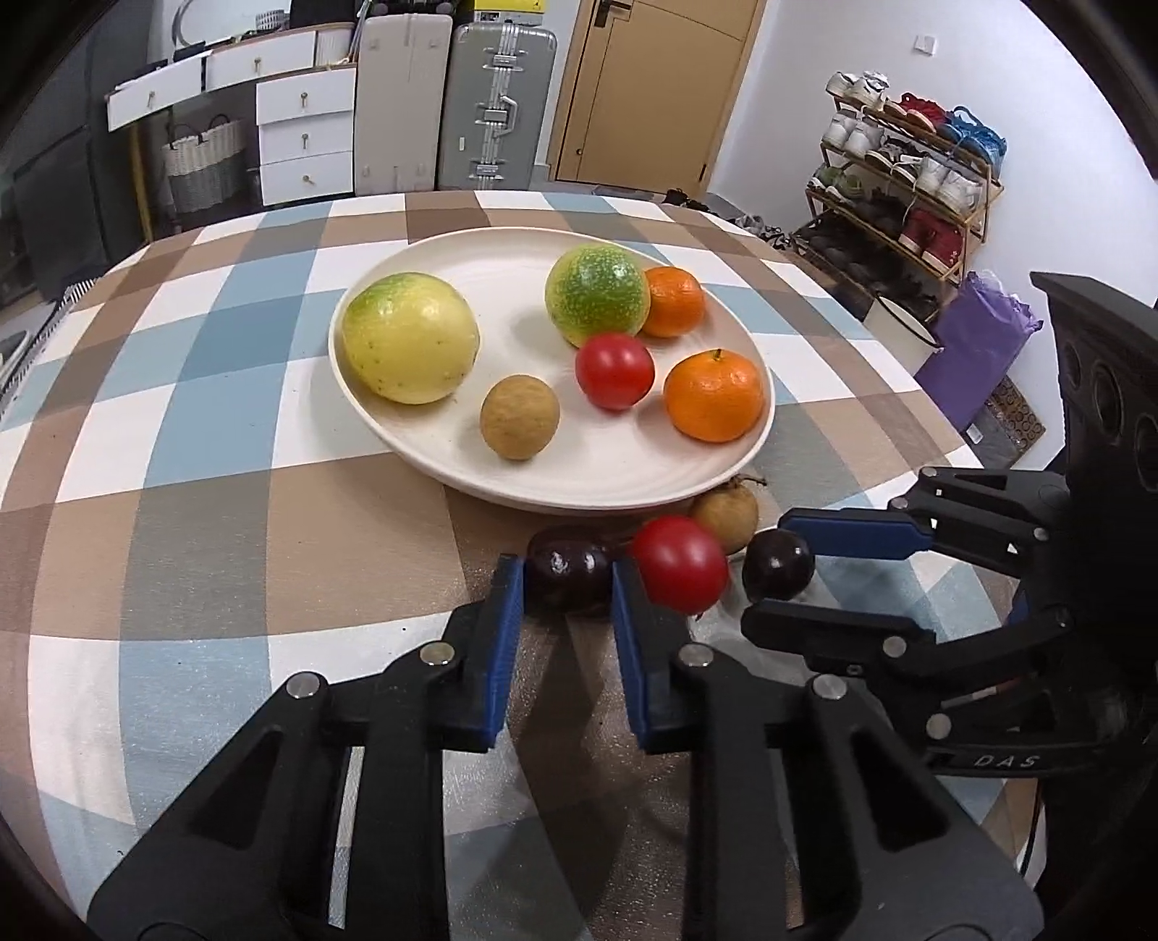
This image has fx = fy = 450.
Which direction should a lid resting on the yellow-green fruit at (407, 331) be shifted in the image to cover the red fruit at (681, 560) instead, left or right?
Right
Would nudging the yellow-green fruit at (407, 331) leftward in the camera's view give it more room from the large green fruit at (597, 289)?
Yes
